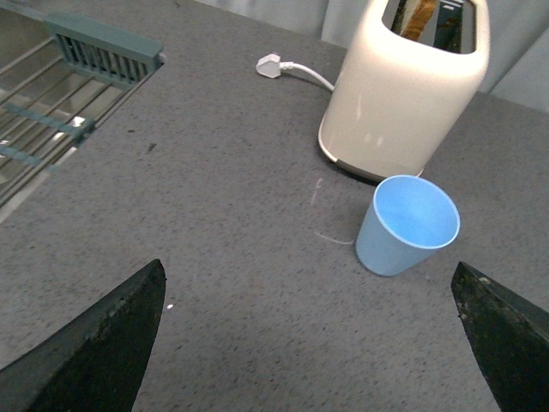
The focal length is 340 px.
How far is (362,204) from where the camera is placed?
402 mm

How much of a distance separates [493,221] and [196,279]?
1.169ft

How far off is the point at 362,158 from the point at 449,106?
10.2 centimetres

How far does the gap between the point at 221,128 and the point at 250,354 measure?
0.924 ft

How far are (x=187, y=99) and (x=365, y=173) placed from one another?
0.262 m

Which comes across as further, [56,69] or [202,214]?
[56,69]

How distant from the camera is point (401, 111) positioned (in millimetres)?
333

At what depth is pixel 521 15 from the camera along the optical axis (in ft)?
1.617

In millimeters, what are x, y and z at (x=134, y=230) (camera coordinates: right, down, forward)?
(-141, 19, 343)

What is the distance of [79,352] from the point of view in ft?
0.211

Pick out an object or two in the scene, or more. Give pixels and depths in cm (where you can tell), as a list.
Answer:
- wire rack [52, 112]
- cream toaster [411, 86]: 31.2 cm

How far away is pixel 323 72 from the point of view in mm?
552

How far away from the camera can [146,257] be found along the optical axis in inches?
12.90

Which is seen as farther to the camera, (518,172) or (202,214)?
(518,172)

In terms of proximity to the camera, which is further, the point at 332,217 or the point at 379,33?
the point at 332,217

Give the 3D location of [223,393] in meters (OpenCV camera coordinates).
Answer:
(-0.040, 0.145, 0.270)

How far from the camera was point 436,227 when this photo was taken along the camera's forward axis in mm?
318

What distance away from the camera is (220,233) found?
354mm
